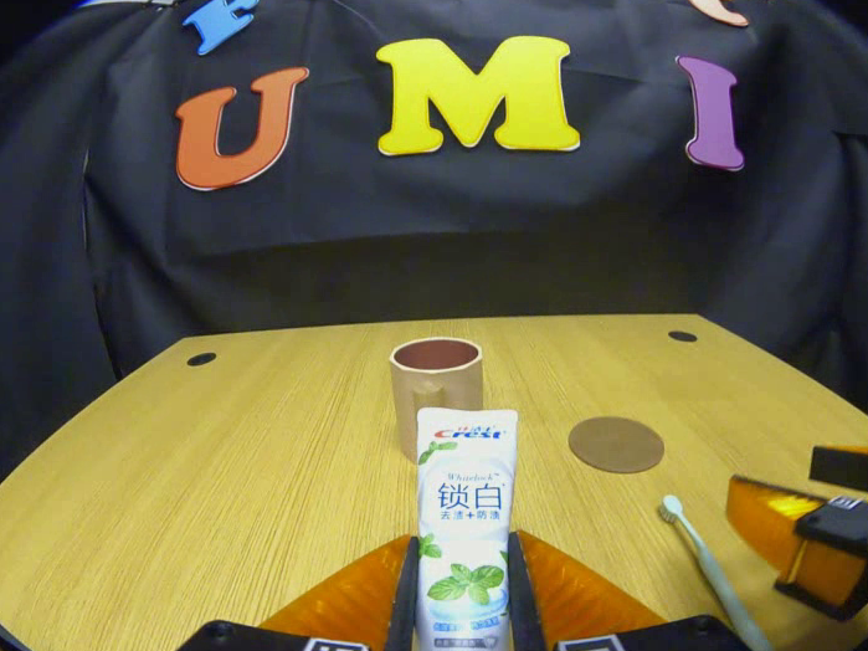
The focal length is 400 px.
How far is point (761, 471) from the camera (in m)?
0.270
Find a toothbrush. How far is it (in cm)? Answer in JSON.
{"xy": [715, 573], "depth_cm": 18.0}
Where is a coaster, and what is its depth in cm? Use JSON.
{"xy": [616, 444], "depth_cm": 32.6}
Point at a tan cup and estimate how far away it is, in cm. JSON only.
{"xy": [435, 386], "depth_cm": 28.6}
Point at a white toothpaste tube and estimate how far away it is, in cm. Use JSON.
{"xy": [465, 546], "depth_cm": 12.2}
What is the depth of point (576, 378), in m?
0.447
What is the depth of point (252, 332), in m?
0.651
